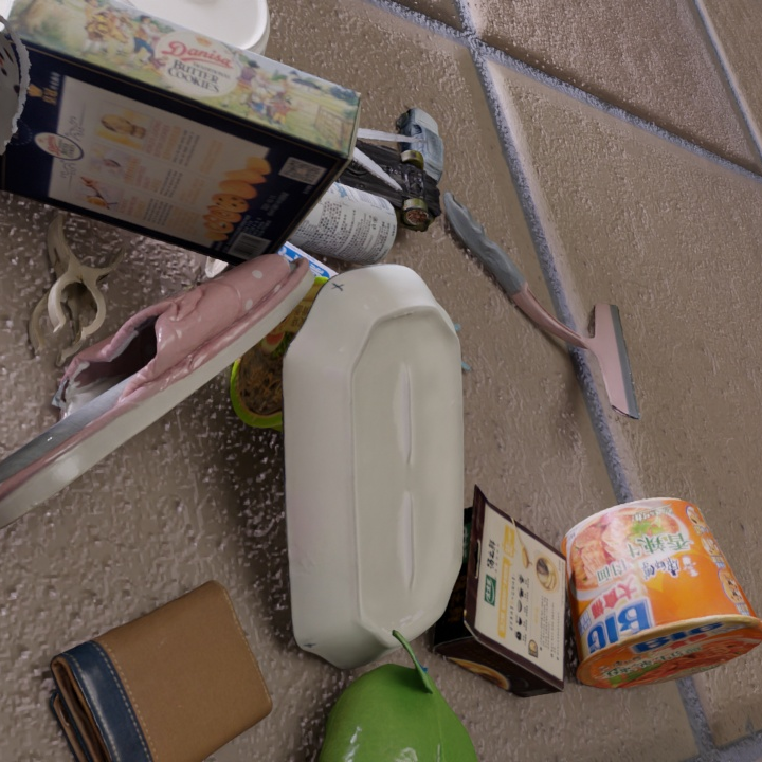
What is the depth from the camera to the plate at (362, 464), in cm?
62.0
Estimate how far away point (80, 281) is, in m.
0.581
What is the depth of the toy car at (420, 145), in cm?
93.2
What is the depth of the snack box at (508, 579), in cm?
72.5
